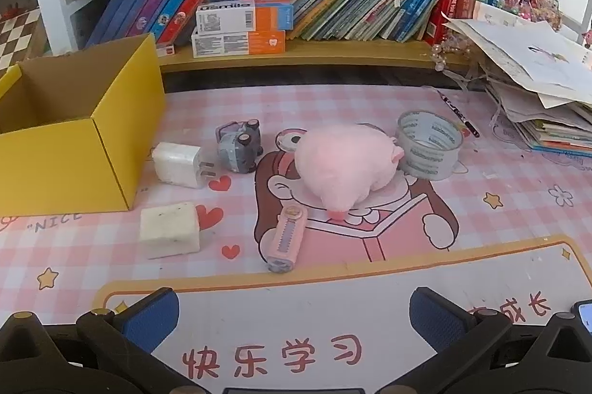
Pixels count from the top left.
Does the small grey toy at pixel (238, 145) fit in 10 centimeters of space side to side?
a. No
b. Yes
b.
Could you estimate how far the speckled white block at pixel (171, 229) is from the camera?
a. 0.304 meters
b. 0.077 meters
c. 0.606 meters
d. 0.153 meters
a.
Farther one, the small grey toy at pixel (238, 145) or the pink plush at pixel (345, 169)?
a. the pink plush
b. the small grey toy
b.
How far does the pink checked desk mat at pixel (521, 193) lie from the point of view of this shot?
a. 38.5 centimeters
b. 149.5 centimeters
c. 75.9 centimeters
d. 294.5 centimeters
a.
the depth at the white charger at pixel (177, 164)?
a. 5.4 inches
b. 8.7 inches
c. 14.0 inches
c.
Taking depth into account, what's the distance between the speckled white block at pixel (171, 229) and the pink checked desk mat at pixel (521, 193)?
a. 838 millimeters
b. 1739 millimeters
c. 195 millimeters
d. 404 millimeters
d.
